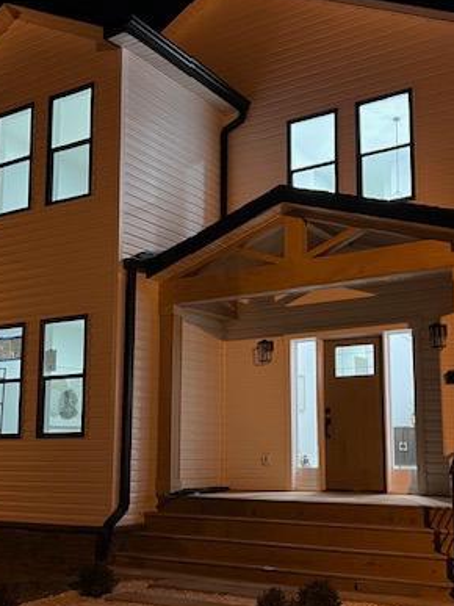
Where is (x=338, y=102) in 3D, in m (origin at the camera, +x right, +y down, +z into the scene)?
(1.60, -2.86, 10.99)

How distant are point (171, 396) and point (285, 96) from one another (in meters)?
4.97

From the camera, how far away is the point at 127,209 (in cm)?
981

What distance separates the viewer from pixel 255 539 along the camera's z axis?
8261 millimetres

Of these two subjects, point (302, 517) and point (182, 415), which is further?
point (182, 415)

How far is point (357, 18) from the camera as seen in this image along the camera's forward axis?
1113cm

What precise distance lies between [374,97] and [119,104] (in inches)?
139

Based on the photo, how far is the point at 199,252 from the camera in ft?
30.8

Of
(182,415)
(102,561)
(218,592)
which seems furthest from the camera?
(182,415)

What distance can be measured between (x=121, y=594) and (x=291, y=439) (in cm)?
389

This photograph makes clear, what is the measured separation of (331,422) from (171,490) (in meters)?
2.45

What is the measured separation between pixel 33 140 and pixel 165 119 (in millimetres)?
1913

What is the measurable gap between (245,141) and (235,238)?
288 centimetres

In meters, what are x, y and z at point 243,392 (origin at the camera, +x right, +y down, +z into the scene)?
(0.24, 1.30, 11.06)

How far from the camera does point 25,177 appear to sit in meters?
11.1

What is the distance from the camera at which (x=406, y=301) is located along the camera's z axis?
1004 centimetres

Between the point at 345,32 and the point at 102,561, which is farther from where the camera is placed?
the point at 345,32

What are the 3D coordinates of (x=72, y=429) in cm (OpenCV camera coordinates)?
(-194, 160, 961)

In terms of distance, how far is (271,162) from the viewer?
11.4 metres

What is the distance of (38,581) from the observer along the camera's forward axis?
8.14 m

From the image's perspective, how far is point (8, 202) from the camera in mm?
11176

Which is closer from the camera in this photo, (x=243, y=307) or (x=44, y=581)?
(x=44, y=581)

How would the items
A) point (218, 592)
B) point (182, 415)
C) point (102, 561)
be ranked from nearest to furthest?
point (218, 592), point (102, 561), point (182, 415)
